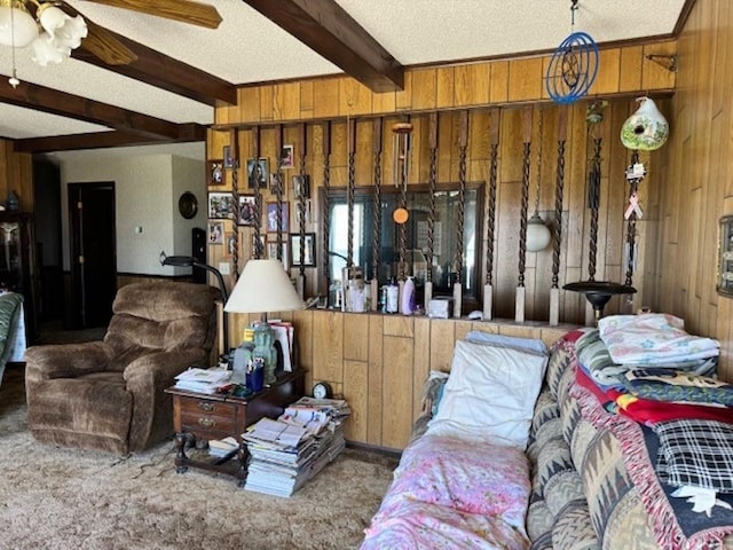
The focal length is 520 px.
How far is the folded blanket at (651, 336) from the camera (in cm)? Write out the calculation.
Endpoints: (603, 343), (717, 340)
True span ~ 33.3 cm
Span in pixels = sqrt((717 - 603)**2 + (343 - 340)**2) = 114 px
Depth = focal length * true span / span in pixels = 520 * 33.3 / 114 = 151.9 cm
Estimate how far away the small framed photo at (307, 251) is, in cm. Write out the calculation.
Endpoints: (307, 232), (307, 266)
True span ~ 28.9 cm
Span in pixels = 266 - 232 = 34 px
Depth = focal length * true span / span in pixels = 520 * 28.9 / 34 = 442.0 cm
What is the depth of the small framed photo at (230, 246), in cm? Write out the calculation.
Endpoints: (230, 233), (231, 256)
True span ~ 19.5 cm
Span in pixels = sqrt((231 - 230)**2 + (256 - 233)**2) = 23 px
Depth = focal length * true span / span in pixels = 520 * 19.5 / 23 = 440.9 cm
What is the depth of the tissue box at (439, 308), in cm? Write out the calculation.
Endpoints: (427, 308), (452, 308)
True span ~ 14.6 cm
Span in pixels = 452 - 427 = 25 px
Depth = focal length * true span / span in pixels = 520 * 14.6 / 25 = 303.7 cm
